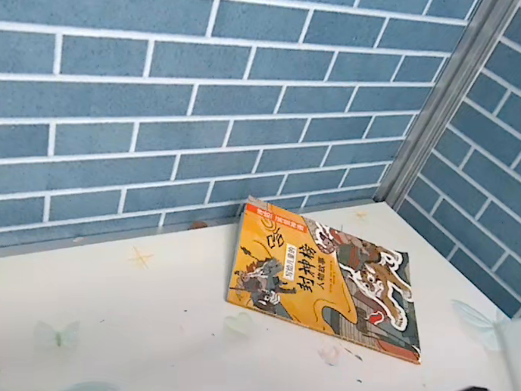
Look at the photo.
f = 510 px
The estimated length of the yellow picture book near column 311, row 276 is 22.8 cm.
